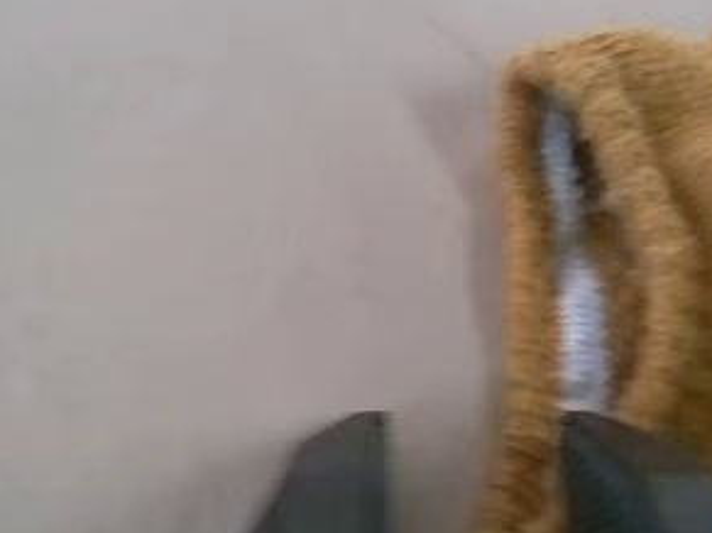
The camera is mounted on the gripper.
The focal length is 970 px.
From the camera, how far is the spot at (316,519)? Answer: The spot at (316,519) sits about 0.075 meters away.
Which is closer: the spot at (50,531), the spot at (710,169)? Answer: It's the spot at (50,531).
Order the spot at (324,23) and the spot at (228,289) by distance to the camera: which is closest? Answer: The spot at (228,289) is nearer.
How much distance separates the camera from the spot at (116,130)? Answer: 0.109 meters or so.
